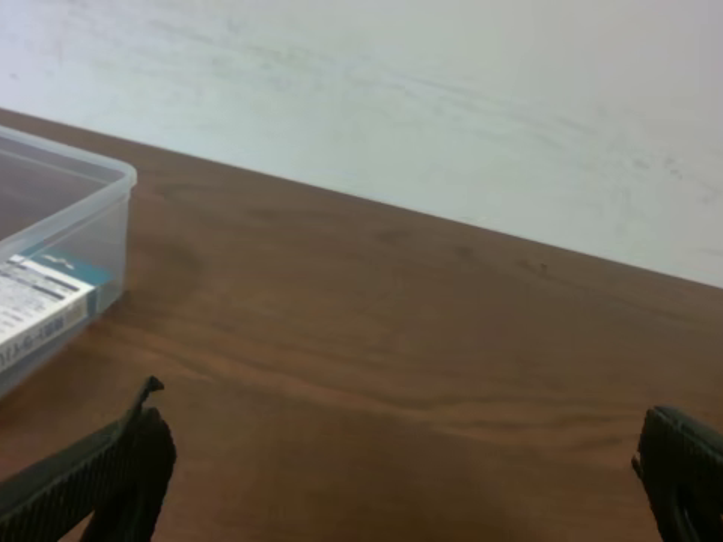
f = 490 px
Q: Would you say the surface at column 360, row 71 is behind the surface at column 59, row 478, depth-wise, from the camera's view?
A. No
B. Yes
A: B
Q: The surface at column 636, row 354 farther than the surface at column 547, row 402 by?
A. 7.1 inches
B. 10.9 inches
C. 4.6 inches
D. 3.0 inches
A: D
Q: I want to know how far the surface at column 637, row 319 is from the camera.
A. 19.5 inches
B. 82.3 inches
C. 40.0 inches
D. 169.4 inches
A: A
Q: please estimate depth for the surface at column 538, row 33
A. 28.4 inches
B. 19.3 inches
A: B
